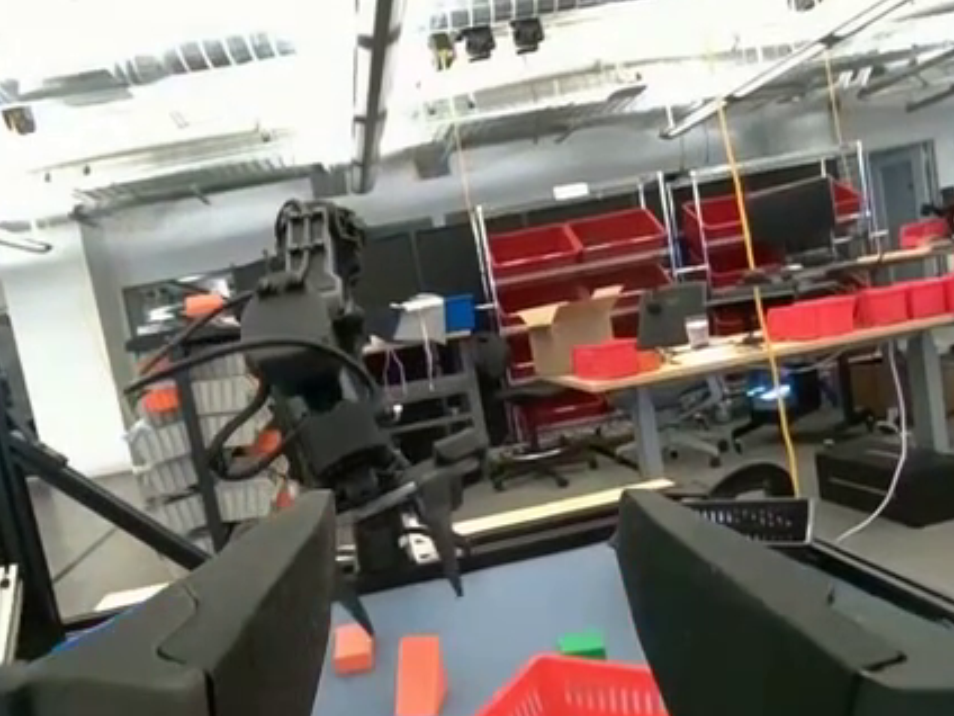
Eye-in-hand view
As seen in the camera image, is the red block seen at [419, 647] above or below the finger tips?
below
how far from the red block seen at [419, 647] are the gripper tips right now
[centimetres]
45 centimetres
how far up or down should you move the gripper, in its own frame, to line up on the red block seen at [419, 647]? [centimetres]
down 30 centimetres
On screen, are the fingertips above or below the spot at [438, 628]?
above
